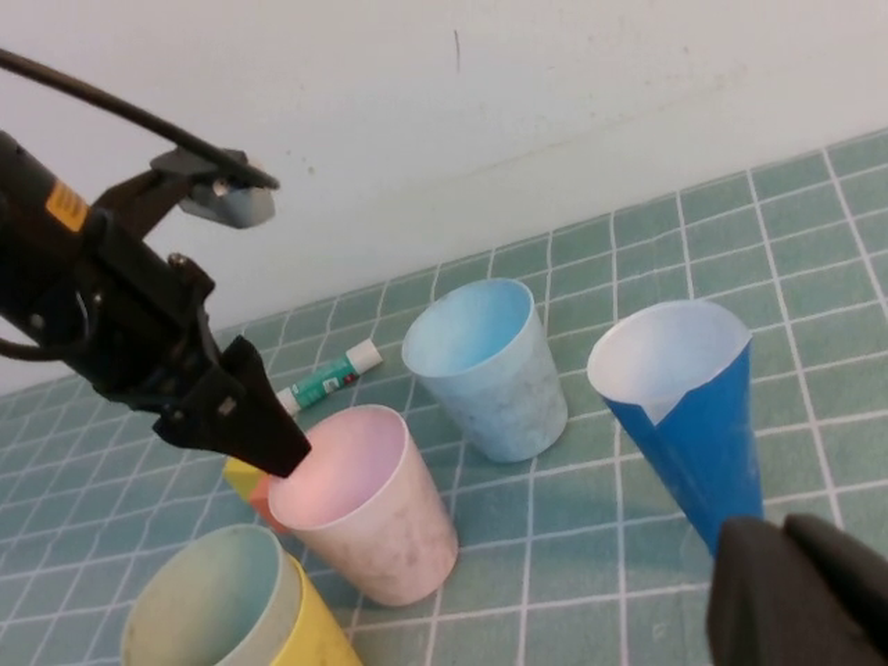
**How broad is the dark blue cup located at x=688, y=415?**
5 cm

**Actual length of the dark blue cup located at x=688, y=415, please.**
9 cm

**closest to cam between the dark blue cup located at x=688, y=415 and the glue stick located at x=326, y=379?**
The dark blue cup

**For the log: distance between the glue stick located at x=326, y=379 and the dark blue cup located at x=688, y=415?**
38 cm

